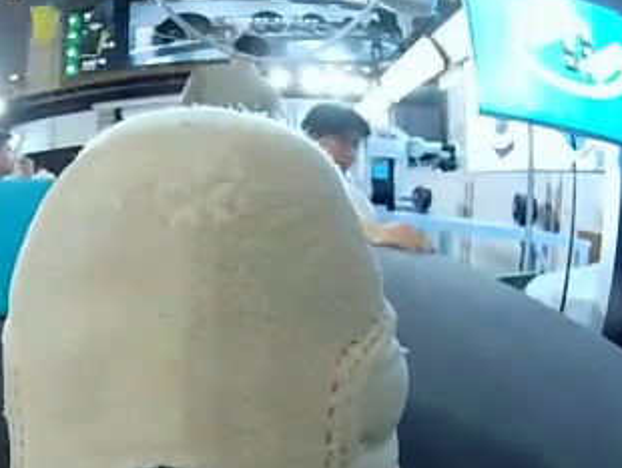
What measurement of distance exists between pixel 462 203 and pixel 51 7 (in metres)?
6.49

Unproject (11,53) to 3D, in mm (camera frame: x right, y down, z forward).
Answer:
(-4373, -3234, 5100)

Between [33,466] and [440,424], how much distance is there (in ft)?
0.67

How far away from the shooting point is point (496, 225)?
211.3 cm

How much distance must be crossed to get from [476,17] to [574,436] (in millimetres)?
1475

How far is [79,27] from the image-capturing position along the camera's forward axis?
5.37 metres

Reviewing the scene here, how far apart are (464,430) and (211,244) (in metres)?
0.20

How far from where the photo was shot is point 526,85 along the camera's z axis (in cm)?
124.6

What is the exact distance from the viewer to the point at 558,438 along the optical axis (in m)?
0.19

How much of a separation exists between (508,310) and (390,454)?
461 millimetres

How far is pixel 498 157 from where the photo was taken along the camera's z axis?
421.0 cm

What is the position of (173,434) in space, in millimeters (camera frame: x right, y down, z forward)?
(-17, 25, 47)

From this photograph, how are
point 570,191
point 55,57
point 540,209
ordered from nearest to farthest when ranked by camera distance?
point 570,191
point 540,209
point 55,57

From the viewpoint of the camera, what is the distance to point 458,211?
4.98 m

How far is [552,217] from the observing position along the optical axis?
3.35 metres

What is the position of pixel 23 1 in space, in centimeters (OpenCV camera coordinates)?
(-398.9, -399.5, 478.3)

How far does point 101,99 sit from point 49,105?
35.16 inches

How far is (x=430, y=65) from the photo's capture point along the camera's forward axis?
5.17 meters

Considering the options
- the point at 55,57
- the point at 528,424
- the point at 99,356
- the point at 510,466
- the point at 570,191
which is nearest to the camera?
the point at 99,356

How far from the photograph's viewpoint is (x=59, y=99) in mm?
5659

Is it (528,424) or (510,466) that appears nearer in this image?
(510,466)

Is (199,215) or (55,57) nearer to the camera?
(199,215)

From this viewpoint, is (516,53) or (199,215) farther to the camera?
(516,53)
